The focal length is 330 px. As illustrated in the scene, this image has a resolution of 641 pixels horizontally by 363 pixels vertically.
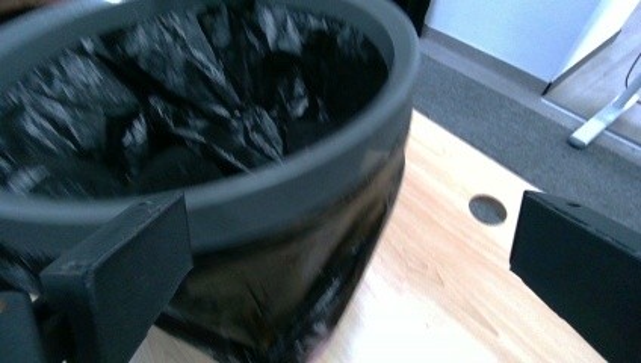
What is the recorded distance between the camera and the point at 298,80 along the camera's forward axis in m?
0.286

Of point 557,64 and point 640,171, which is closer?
point 640,171

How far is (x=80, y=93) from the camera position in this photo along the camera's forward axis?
0.225 metres

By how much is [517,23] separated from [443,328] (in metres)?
1.722

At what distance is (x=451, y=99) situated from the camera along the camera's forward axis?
1.590 m

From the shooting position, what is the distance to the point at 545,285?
0.076m

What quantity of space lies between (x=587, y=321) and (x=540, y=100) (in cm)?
186.9

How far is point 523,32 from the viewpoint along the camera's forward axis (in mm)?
1565

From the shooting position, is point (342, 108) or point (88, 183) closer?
point (88, 183)

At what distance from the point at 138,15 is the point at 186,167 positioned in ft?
0.414

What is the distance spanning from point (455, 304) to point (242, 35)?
14.09 inches

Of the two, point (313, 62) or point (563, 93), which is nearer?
point (313, 62)

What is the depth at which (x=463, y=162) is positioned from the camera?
1.663 ft

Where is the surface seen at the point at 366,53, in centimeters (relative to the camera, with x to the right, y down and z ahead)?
(3.4, -9.2, 23.8)

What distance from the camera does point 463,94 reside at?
1612mm

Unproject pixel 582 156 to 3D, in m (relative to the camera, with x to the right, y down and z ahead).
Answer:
(1.092, -0.102, 1.354)

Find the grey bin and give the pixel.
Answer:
(303,188)

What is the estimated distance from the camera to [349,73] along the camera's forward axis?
0.843 feet
